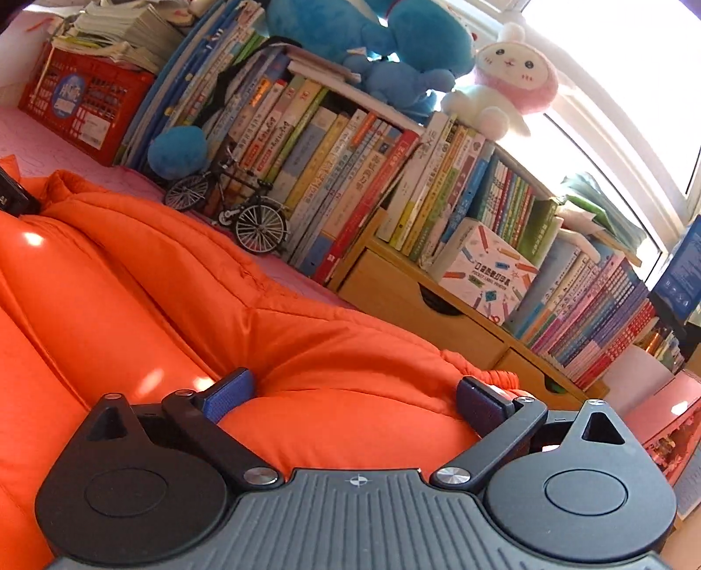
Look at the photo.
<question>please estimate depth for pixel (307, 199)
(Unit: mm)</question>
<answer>408 mm.</answer>
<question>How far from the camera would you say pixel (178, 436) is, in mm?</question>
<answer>71 mm.</answer>
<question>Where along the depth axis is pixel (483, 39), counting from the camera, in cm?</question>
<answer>42.3 cm.</answer>
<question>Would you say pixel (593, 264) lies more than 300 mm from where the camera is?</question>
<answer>Yes.</answer>
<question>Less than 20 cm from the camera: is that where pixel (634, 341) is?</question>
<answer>No.</answer>
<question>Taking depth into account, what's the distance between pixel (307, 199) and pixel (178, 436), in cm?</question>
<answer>37.7 cm.</answer>
